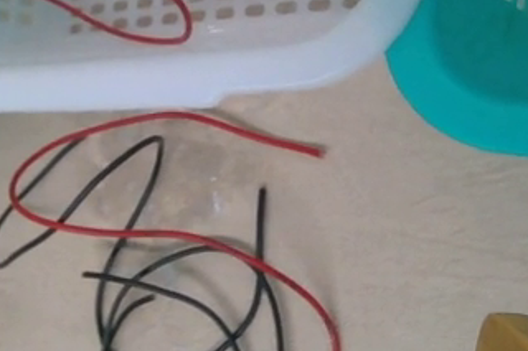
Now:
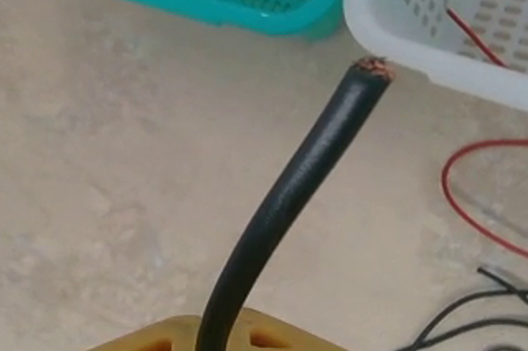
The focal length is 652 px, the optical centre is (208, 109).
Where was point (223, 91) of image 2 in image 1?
out of view
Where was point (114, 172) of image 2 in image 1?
out of view
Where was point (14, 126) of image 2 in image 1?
out of view
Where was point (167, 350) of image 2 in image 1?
on the gripper
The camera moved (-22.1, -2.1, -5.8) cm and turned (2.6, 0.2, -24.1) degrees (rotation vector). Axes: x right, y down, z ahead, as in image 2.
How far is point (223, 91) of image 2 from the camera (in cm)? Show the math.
In image 1: out of view, so can't triangulate
Estimated depth ≈ 49.3 cm
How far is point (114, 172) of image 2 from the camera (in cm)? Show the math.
In image 1: out of view, so can't triangulate
Estimated depth ≈ 51.0 cm
